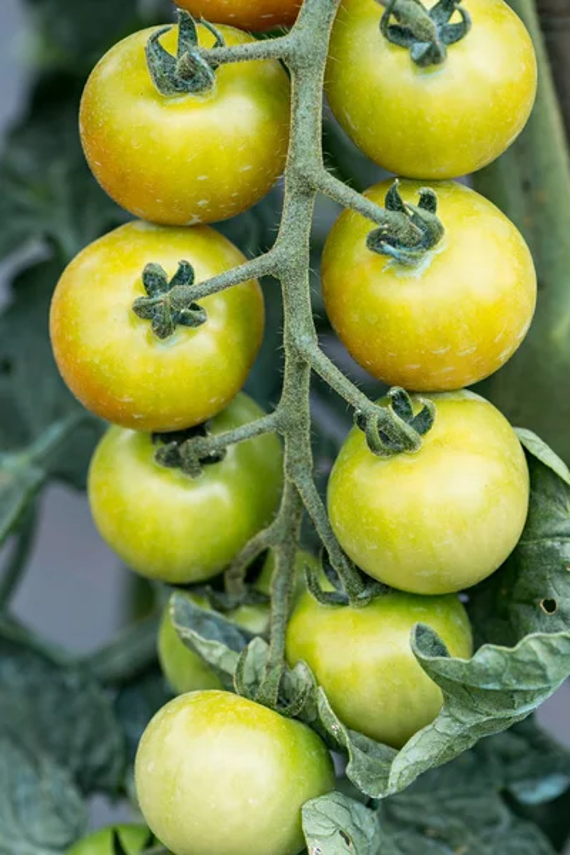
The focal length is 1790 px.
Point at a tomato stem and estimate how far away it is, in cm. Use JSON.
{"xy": [200, 59], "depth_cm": 30.8}
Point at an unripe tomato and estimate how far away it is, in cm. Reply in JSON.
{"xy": [130, 339], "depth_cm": 32.9}
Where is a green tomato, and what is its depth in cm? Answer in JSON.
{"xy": [433, 500], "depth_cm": 31.8}
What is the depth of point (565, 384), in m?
0.388
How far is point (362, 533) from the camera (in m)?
0.325
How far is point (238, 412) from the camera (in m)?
0.363
